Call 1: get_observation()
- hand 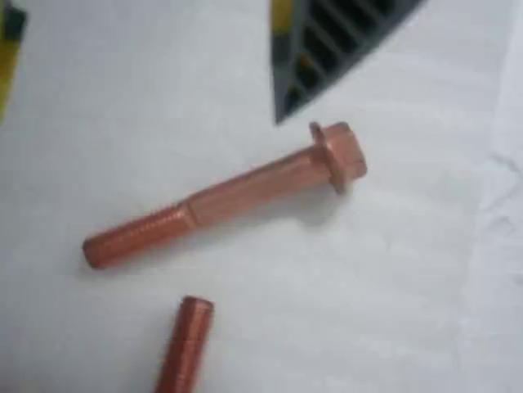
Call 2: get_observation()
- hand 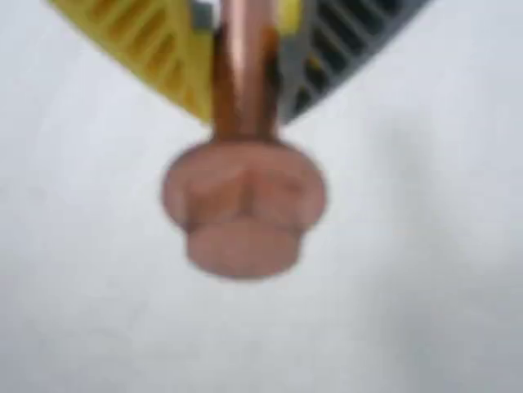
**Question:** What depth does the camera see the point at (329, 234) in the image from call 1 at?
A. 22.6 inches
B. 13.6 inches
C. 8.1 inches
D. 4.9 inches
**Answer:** C. 8.1 inches

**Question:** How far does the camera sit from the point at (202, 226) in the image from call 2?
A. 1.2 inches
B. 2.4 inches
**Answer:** B. 2.4 inches

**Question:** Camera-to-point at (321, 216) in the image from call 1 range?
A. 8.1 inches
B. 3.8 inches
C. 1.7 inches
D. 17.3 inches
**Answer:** A. 8.1 inches

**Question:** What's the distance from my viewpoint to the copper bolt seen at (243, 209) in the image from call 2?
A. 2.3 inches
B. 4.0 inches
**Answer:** A. 2.3 inches

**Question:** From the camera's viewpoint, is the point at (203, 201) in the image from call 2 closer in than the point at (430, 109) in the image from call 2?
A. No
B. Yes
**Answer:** B. Yes

